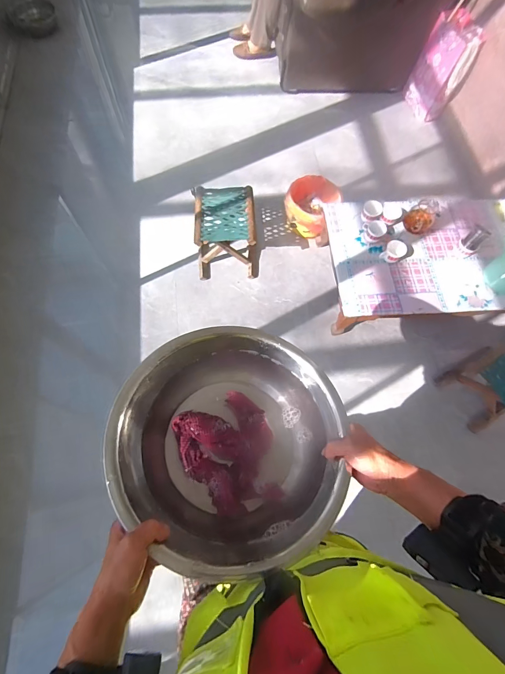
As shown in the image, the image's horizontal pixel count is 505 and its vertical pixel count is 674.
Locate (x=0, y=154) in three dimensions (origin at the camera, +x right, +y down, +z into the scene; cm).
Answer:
(-137.1, -98.6, 174.3)

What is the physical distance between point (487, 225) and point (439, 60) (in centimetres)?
113.2

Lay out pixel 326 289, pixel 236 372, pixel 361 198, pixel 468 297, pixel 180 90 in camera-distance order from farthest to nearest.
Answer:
1. pixel 180 90
2. pixel 361 198
3. pixel 326 289
4. pixel 468 297
5. pixel 236 372

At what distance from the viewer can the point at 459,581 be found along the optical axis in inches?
13.35

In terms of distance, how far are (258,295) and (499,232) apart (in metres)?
1.08

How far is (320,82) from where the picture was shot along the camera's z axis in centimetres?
208.2

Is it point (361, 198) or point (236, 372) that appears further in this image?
point (361, 198)

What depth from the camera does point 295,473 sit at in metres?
0.50

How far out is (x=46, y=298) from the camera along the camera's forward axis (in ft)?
6.75

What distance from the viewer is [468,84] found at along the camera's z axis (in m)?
1.87

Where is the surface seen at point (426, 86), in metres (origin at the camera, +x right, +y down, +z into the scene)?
(1.035, -1.498, 2.010)

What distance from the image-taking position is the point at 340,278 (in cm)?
130.6

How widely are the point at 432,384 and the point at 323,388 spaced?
119.8 cm

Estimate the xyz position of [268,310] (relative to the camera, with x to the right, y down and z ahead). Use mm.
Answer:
(70, -120, 1517)

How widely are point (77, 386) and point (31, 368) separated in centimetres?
30.8

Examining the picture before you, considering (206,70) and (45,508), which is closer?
(45,508)

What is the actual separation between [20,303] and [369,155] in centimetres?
227.0

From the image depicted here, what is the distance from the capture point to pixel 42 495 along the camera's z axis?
1706 mm

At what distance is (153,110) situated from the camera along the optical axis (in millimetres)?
1974

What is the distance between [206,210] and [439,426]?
1.38 meters

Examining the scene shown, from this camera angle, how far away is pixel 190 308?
1485mm

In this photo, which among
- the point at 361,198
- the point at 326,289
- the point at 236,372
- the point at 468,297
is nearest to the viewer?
the point at 236,372

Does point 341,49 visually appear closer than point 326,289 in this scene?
No
